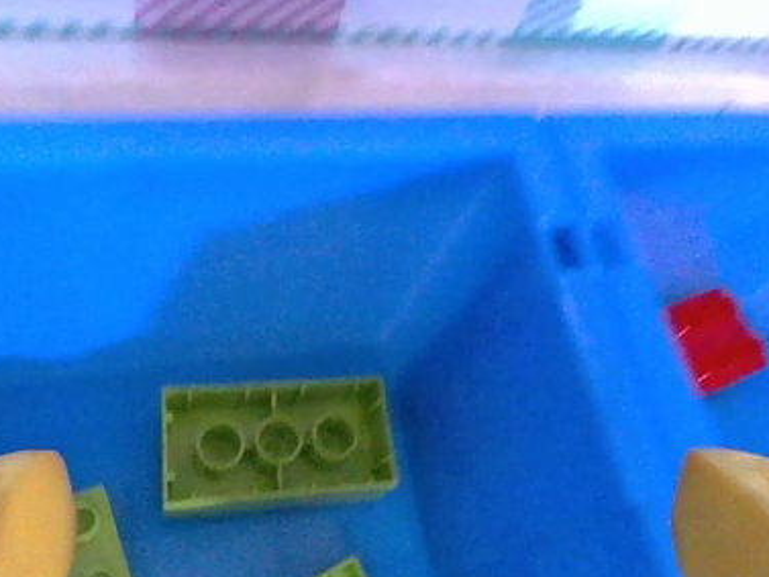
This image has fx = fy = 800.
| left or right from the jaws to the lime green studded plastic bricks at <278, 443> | left |
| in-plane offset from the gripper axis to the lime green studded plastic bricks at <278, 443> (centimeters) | left 2.6; down 9.7 |
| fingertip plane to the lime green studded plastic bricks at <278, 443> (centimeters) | 11.2 |
